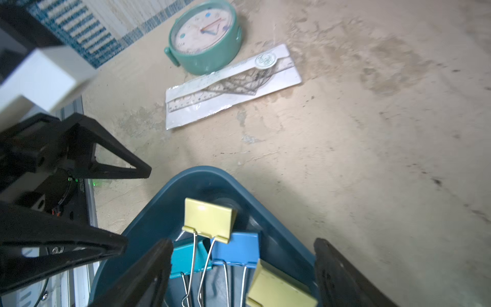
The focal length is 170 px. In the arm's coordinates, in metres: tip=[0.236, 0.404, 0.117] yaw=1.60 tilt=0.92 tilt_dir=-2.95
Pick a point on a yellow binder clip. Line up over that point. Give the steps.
Yellow binder clip: pixel (275, 289)
Going straight down, the gripper lands at: (262, 246)
Gap right in the picture ≈ 0.011 m
Gap up in the picture ≈ -0.031 m
Picture right, in the arm's axes = (cos(yaw), sin(yaw)) = (cos(1.60), sin(1.60)) = (-0.029, 1.000)
Picture up, in the arm's axes = (-sin(yaw), cos(yaw)) = (-1.000, -0.029)
Move = gap right * picture right + gap up * picture up = 0.011 * (-0.029, 1.000) + (-0.031) * (-1.000, -0.029) = (0.031, 0.012) m
New position = tip + move = (0.236, 0.404) + (0.031, 0.012) = (0.267, 0.416) m
Distance to move = sqrt(0.031^2 + 0.012^2) = 0.033 m
Lined up before moving (within 0.02 m)? 0.033 >= 0.02, so no
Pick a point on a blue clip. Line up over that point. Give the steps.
Blue clip: pixel (239, 253)
Going straight down, the gripper lands at: (262, 246)
Gap right in the picture ≈ -0.023 m
Gap up in the picture ≈ -0.005 m
Picture right, in the arm's axes = (cos(yaw), sin(yaw)) = (cos(1.60), sin(1.60)) = (-0.029, 1.000)
Picture up, in the arm's axes = (-sin(yaw), cos(yaw)) = (-1.000, -0.029)
Move = gap right * picture right + gap up * picture up = -0.023 * (-0.029, 1.000) + (-0.005) * (-1.000, -0.029) = (0.006, -0.023) m
New position = tip + move = (0.236, 0.404) + (0.006, -0.023) = (0.242, 0.381) m
Distance to move = sqrt(0.006^2 + (-0.023)^2) = 0.024 m
Lined up before moving (within 0.02 m)? 0.024 >= 0.02, so no
